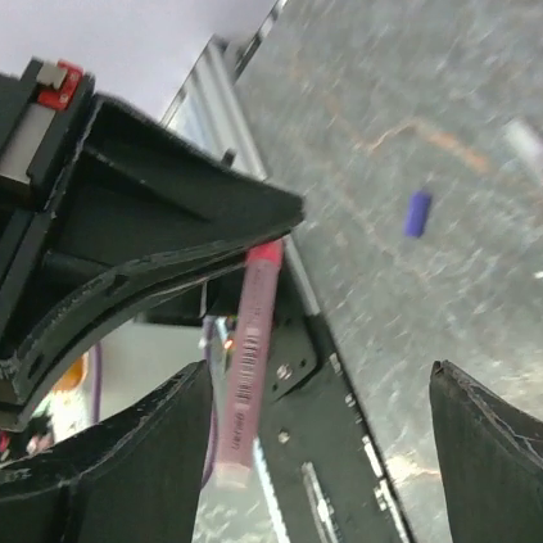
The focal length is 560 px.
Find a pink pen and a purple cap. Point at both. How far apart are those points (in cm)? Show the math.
Pink pen: pixel (267, 256), depth ≈ 20.2 cm
Purple cap: pixel (422, 198), depth ≈ 37.8 cm
Gap in the image plane ≈ 10.4 cm
Depth gap = 37.8 - 20.2 = 17.6 cm
Straight-line distance = sqrt(gap in the image plane^2 + depth gap^2) = sqrt(10.4^2 + 17.6^2) = 20.4 cm
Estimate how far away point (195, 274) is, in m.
0.192
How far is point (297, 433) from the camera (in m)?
0.451
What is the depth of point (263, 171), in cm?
52.3
